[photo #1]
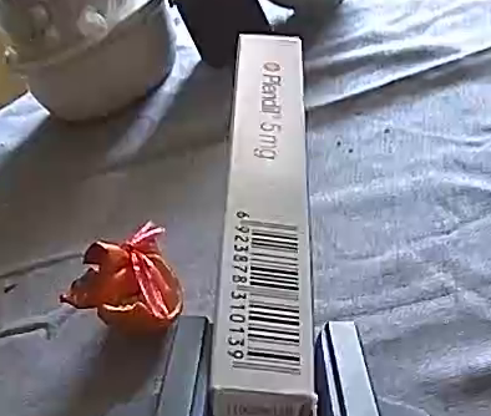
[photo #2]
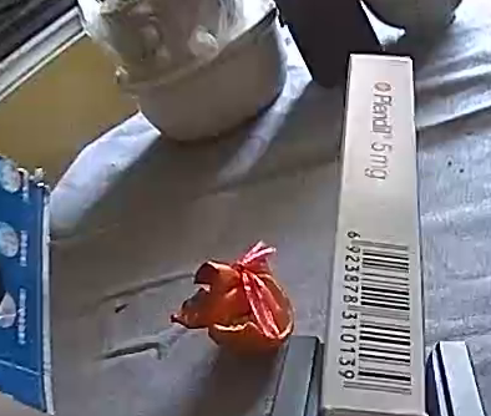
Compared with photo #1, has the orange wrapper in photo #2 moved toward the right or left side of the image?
Right.
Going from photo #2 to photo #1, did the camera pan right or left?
Right.
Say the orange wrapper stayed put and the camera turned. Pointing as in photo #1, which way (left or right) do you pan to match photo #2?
Left.
